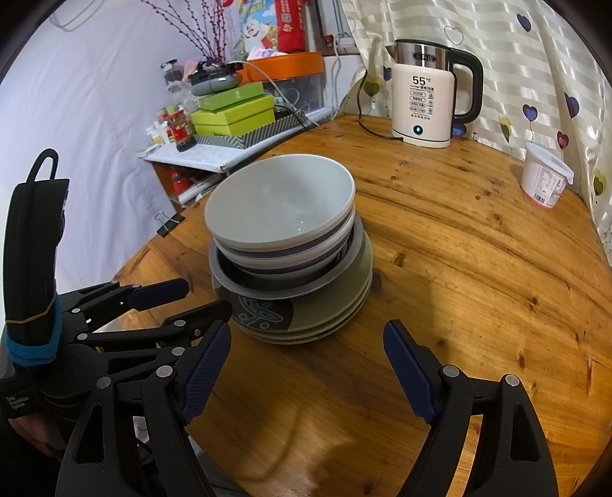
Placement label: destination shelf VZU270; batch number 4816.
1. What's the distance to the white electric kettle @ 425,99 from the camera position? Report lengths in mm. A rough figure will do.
336
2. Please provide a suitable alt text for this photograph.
A robotic gripper faces a stack of bowls and plates on a wooden table.
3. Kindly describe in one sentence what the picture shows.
The picture shows bowls stacked on plates on a wooden table, with black gripper jaws in the foreground, an electric kettle and a white tub behind, and a cluttered side surface near a patterned curtain.
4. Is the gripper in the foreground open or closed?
It is open.
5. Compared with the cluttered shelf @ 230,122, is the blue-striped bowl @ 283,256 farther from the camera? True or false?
False
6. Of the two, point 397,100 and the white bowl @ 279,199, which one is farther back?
point 397,100
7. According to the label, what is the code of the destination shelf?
VZU270
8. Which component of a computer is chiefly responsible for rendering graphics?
The graphics processing unit (GPU)
